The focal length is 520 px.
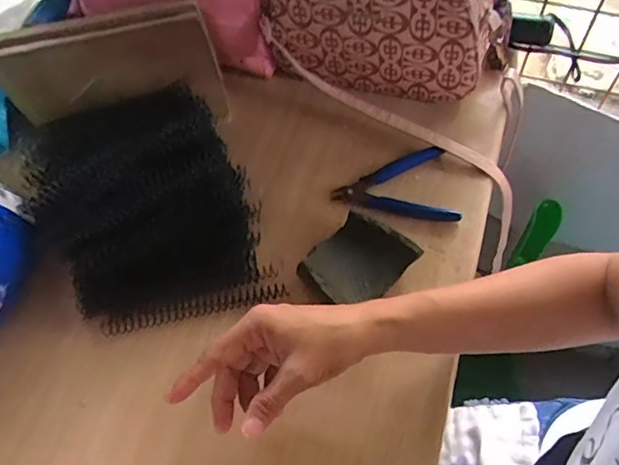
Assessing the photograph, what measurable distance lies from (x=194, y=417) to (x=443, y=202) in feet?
0.969

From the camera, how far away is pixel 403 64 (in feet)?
1.739

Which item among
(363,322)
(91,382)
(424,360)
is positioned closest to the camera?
(363,322)

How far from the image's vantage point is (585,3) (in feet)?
1.929

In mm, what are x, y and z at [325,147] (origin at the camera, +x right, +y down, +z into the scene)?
(18, -92, 573)

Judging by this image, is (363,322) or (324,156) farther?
(324,156)

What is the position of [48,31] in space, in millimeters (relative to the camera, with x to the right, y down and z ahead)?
(-238, -184, 511)

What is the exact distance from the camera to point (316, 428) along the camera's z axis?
16.53 inches

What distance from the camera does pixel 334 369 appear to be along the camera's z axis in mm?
358

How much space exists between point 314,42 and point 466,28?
0.502ft

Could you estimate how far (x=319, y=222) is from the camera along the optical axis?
0.509 m

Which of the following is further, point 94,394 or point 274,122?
point 274,122

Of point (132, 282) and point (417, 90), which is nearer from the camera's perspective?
point (132, 282)

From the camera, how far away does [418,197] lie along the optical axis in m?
0.513

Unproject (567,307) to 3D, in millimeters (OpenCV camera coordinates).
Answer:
(196, 56, 380)

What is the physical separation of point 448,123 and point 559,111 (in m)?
0.196

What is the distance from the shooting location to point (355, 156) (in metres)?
0.566

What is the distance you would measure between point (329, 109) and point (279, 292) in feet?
0.735

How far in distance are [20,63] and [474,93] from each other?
457 millimetres

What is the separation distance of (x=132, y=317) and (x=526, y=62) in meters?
0.562

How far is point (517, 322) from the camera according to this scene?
1.264ft

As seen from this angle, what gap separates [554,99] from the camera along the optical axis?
66.1cm

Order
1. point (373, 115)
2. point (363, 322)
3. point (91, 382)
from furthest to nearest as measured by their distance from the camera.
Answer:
point (373, 115) → point (91, 382) → point (363, 322)
